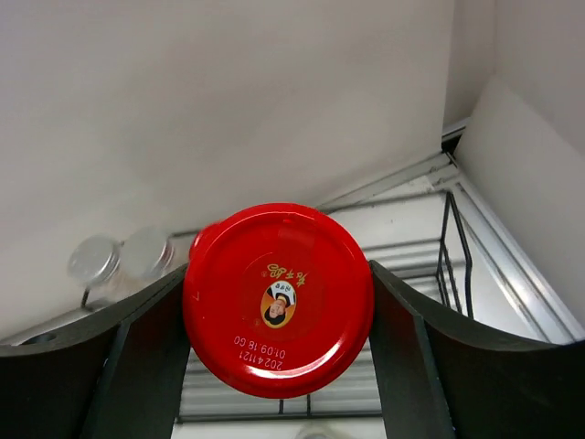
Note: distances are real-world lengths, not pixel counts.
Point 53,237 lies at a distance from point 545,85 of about 27.9 inches.
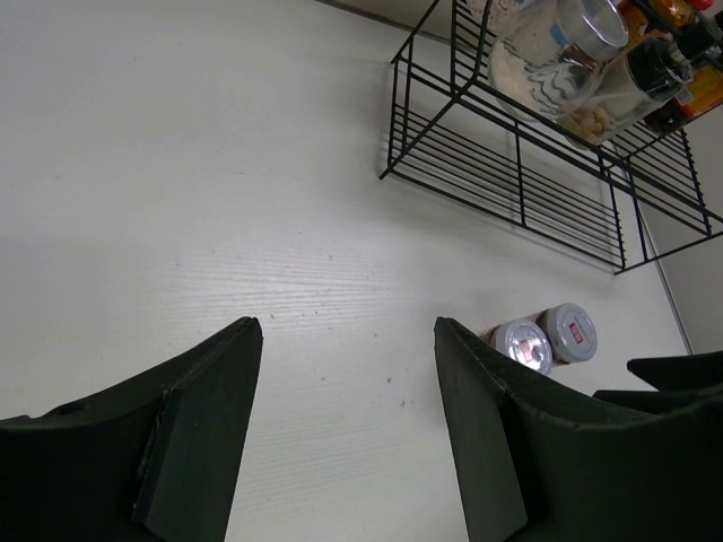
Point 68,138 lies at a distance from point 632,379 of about 28.5 inches.
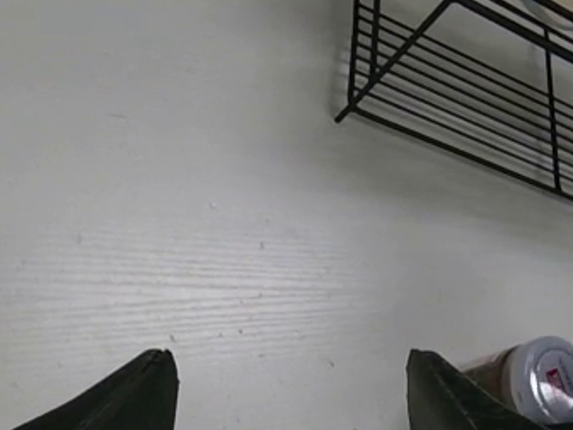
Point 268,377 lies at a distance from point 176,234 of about 4.1 inches.
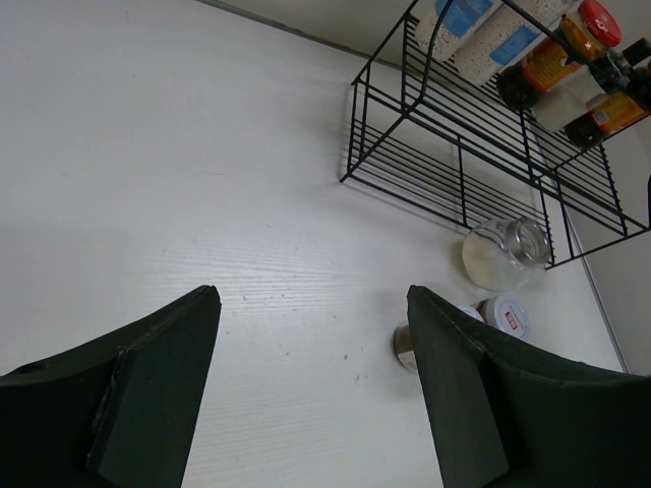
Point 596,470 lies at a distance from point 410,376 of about 17.7 inches.
